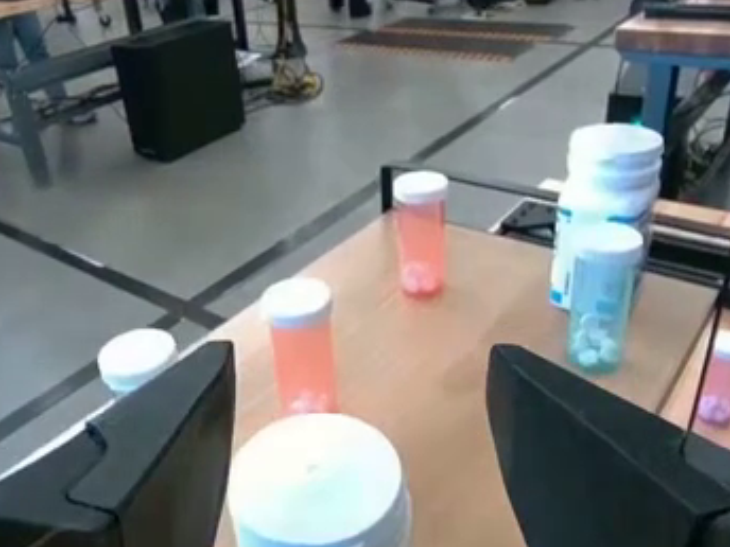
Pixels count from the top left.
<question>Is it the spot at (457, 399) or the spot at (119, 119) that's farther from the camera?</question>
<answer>The spot at (119, 119)</answer>
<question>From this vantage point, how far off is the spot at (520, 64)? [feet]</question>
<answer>13.7 feet</answer>
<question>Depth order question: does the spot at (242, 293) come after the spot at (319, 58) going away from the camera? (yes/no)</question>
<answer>No</answer>
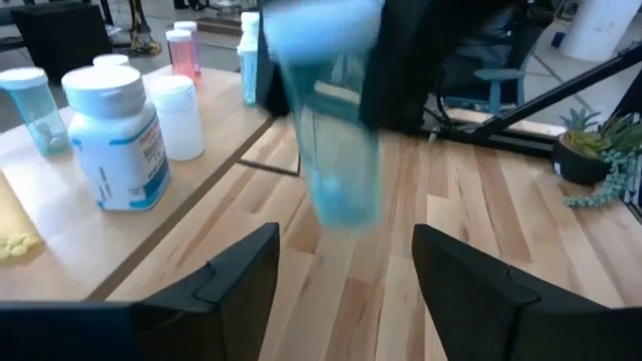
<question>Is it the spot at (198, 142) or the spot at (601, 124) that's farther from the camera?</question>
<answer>The spot at (601, 124)</answer>
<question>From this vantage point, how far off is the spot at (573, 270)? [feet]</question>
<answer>1.3 feet</answer>
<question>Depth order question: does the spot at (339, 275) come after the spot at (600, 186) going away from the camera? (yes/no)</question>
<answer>No</answer>
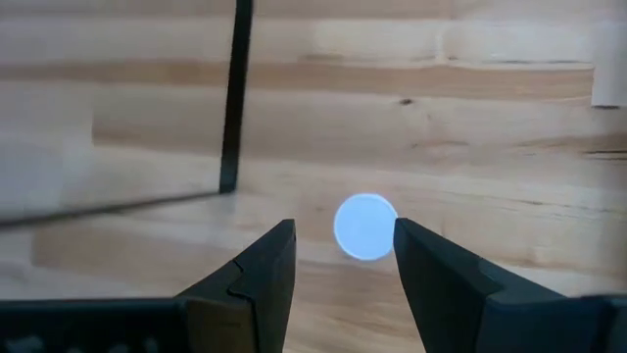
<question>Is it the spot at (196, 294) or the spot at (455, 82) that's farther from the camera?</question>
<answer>The spot at (455, 82)</answer>
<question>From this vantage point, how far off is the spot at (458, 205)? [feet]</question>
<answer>0.6 feet</answer>
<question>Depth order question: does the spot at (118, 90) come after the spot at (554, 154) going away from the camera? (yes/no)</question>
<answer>Yes</answer>
